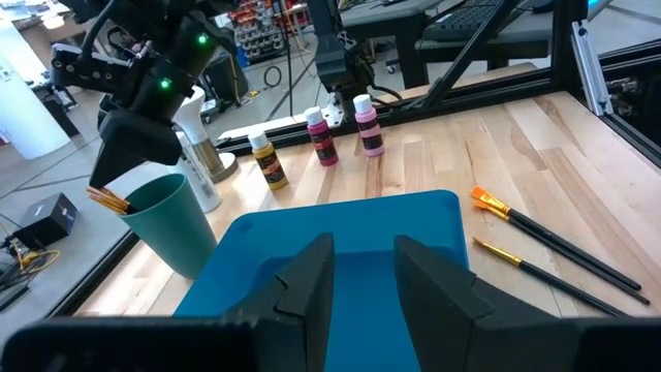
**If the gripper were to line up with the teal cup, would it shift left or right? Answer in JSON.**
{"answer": "left"}

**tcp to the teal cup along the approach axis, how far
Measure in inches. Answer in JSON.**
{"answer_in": 9.7}

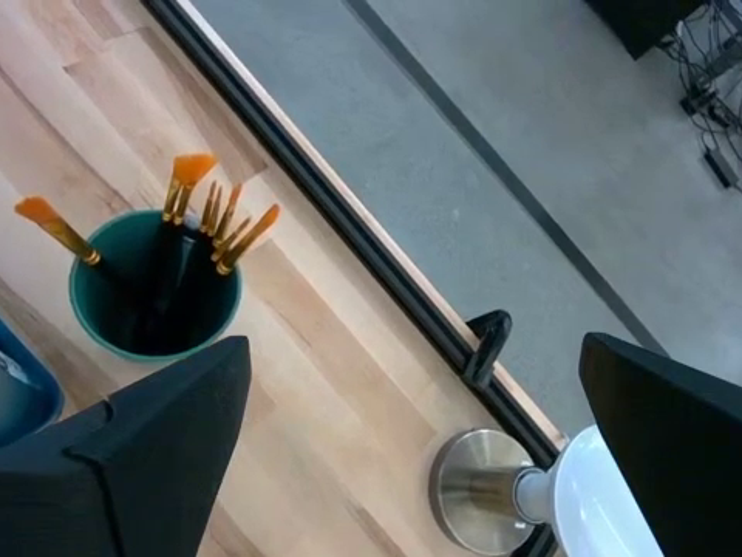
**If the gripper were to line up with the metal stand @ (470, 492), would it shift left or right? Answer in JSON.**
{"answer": "right"}

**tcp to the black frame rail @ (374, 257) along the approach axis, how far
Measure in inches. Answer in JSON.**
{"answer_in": 13.5}

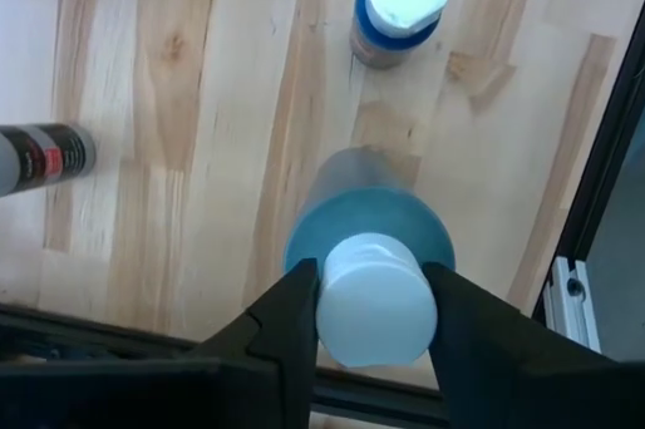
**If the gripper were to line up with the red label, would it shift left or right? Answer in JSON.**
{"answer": "left"}

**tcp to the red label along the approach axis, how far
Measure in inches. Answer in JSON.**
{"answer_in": 4.1}

